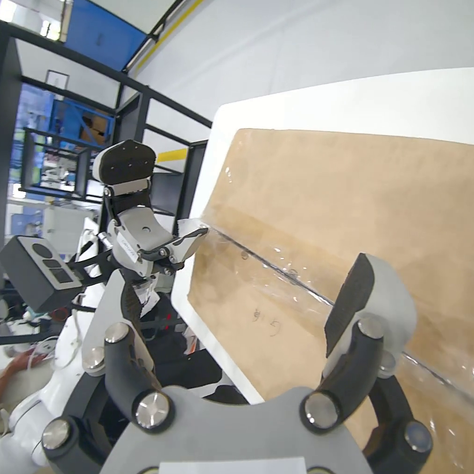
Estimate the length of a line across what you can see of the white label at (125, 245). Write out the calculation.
Real size ≈ 3.8 cm
Opposite edges: (117, 233), (136, 260)
Apparent size = √((136 - 117)² + (260 - 233)²) = 33 px
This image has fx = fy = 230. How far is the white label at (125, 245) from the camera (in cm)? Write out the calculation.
Distance = focal length · real size / apparent size = 230 · 3.8 / 33 = 26.5 cm
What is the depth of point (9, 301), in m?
1.031
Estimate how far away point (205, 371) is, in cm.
99.4
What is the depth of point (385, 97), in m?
0.294
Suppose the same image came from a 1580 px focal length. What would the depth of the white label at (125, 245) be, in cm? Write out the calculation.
Distance = focal length · real size / apparent size = 1580 · 3.8 / 33 = 181.9 cm
